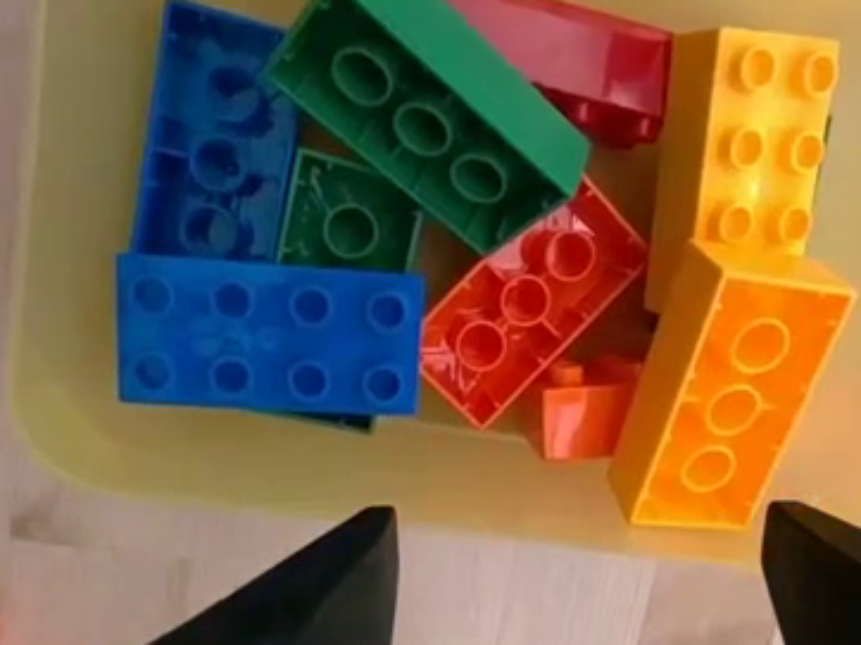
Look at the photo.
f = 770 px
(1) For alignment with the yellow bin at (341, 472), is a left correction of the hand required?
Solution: Yes.
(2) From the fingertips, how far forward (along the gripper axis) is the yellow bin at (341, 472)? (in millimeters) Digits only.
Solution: 106
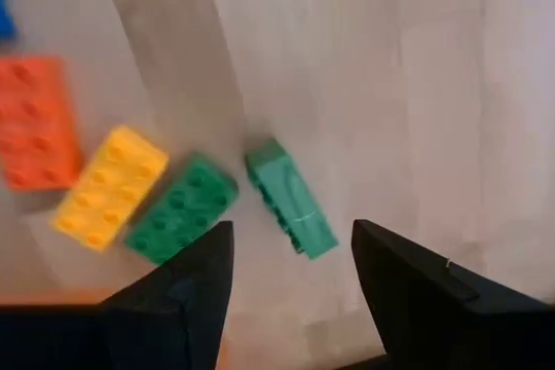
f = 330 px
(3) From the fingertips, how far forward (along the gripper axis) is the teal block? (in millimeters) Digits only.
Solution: 64
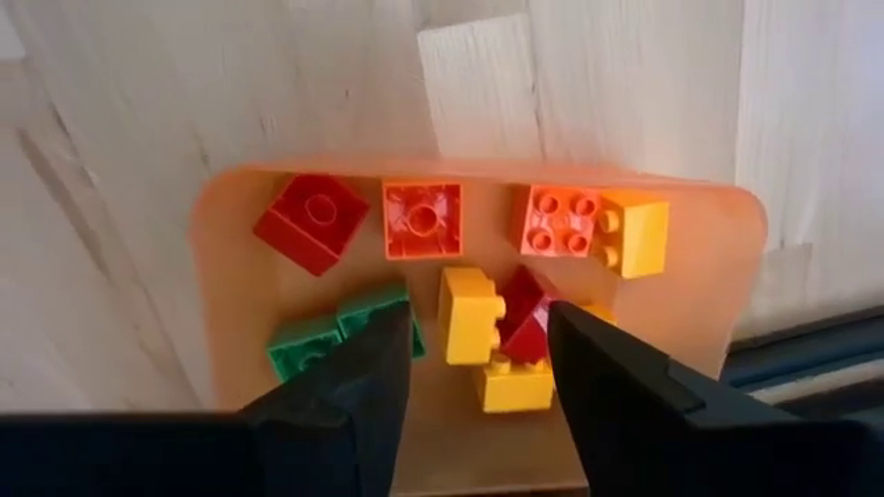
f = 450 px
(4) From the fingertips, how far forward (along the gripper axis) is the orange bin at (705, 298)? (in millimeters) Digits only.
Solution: 62
